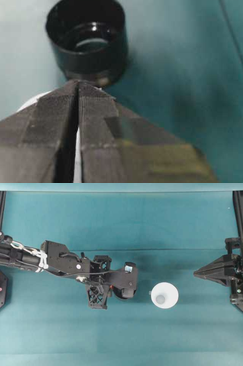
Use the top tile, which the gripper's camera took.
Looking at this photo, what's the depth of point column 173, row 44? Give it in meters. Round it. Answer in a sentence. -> The distance between the lens and point column 173, row 44 is 0.43 meters.
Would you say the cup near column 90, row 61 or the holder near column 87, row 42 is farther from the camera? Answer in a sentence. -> For the cup near column 90, row 61 versus the holder near column 87, row 42, the deeper object is the holder.
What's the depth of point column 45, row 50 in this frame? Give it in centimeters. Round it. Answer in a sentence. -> Point column 45, row 50 has a depth from the camera of 44 centimeters.
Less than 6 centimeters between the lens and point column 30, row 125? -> nope
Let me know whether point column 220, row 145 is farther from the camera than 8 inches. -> yep
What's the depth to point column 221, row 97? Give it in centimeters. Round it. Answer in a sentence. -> Measured from the camera, point column 221, row 97 is 39 centimeters away.
